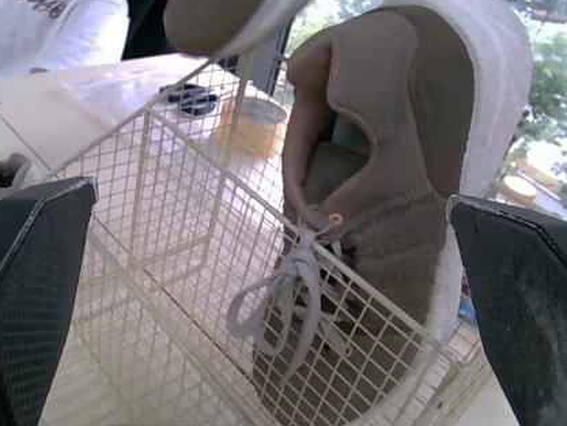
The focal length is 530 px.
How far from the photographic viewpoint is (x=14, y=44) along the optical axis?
87.4cm

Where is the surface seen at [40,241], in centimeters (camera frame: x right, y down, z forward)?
(-3.4, 0.4, 7.1)

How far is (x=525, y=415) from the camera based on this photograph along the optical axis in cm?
8.0

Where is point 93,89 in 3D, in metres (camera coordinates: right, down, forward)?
(-0.295, -0.190, 0.792)

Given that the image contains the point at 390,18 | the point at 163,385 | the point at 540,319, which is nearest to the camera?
the point at 540,319

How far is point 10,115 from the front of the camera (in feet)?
2.129

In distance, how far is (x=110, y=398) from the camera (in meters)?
0.348

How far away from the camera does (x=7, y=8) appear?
858 millimetres

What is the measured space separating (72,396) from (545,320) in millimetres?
339

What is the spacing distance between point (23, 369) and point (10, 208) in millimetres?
22

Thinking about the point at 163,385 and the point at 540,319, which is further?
the point at 163,385

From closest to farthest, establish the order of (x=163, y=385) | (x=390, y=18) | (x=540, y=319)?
(x=540, y=319) → (x=390, y=18) → (x=163, y=385)

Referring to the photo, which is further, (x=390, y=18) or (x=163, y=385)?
(x=163, y=385)

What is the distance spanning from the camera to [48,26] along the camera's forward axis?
87.6cm

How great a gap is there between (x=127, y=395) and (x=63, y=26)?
724 mm

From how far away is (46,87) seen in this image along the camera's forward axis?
0.766 m

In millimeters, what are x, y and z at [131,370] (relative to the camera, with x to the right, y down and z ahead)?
(-107, 110, 368)

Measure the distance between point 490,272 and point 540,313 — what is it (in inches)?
0.57

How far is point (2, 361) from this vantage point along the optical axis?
6.1 cm

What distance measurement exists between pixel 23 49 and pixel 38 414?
96.3 centimetres

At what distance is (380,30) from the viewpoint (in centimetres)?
21.5

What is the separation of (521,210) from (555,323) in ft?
0.071
